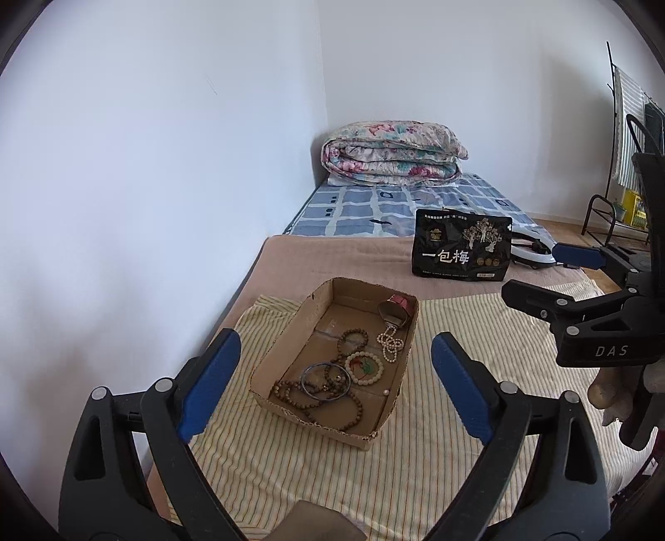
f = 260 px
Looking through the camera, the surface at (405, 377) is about thirty-five centimetres away.
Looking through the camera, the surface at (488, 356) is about thirty-five centimetres away.
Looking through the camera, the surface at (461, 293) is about fifty centimetres away.
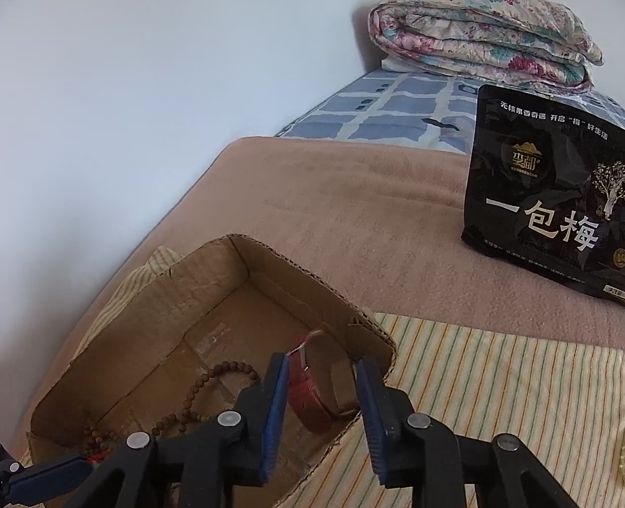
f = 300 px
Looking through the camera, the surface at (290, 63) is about fifty-eight centimetres away.
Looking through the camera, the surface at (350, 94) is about seventy-two centimetres away.
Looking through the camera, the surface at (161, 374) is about twenty-two centimetres away.
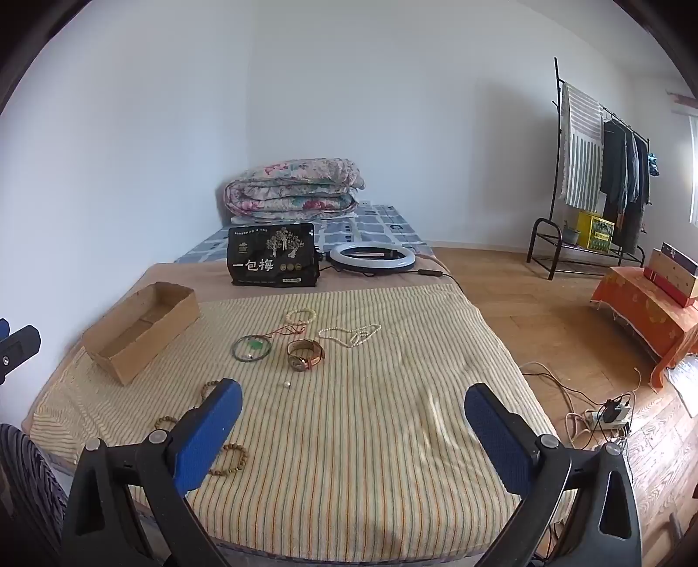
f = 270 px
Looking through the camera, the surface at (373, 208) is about one hundred sixty-seven centimetres away.
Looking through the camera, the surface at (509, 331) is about one hundred four centimetres away.
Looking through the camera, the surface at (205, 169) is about one hundred nine centimetres away.
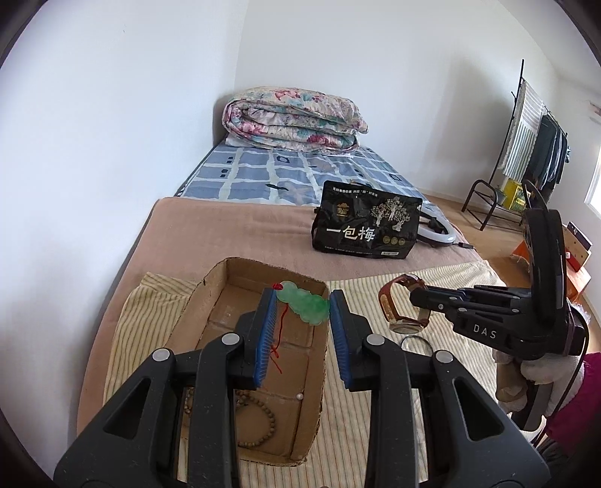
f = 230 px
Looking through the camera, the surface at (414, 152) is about one hundred seventy-one centimetres away.
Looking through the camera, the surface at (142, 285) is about thirty-two centimetres away.
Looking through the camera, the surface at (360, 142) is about one hundred sixty-two centimetres away.
